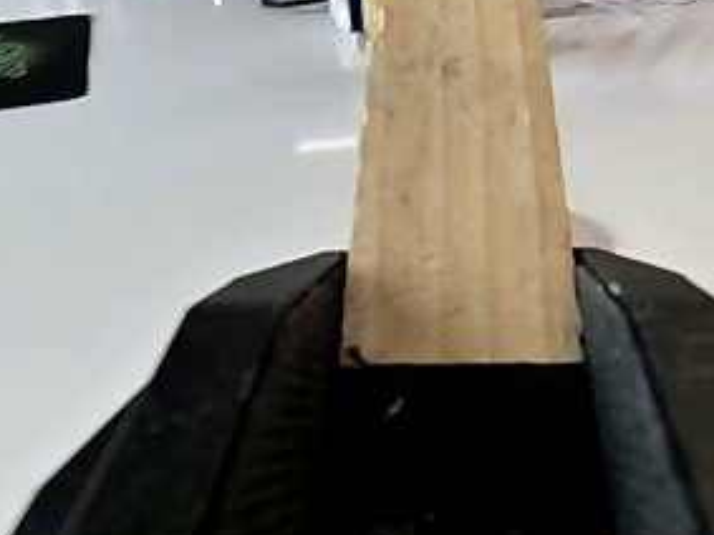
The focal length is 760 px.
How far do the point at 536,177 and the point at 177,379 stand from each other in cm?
5.9

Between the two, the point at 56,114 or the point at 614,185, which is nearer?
the point at 614,185

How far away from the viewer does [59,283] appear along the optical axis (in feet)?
1.121

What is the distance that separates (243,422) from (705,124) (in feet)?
1.425

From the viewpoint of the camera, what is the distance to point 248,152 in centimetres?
45.0

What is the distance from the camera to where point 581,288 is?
0.091m

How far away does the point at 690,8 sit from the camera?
2.143 feet

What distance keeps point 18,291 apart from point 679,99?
388mm

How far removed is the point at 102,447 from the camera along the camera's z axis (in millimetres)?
66

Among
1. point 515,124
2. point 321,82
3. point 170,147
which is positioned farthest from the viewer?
point 321,82

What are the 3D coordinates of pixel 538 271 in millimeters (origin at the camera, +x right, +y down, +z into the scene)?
(23, 1, 96)

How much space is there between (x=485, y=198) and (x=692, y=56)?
1.700 feet

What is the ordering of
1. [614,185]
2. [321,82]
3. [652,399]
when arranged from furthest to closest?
1. [321,82]
2. [614,185]
3. [652,399]

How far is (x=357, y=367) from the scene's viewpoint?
9.1cm

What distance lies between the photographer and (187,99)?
1.775 ft

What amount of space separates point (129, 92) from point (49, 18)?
10.33 inches

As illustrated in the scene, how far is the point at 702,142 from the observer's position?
408mm

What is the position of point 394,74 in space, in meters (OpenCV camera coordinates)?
(0.006, -0.032, 0.124)

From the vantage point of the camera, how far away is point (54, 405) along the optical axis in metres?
0.274

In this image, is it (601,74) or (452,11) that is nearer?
(452,11)

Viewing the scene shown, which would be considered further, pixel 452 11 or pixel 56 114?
pixel 56 114

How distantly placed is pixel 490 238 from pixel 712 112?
1.344 feet

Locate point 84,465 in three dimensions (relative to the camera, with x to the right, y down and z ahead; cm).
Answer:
(-2.1, 1.6, 6.5)
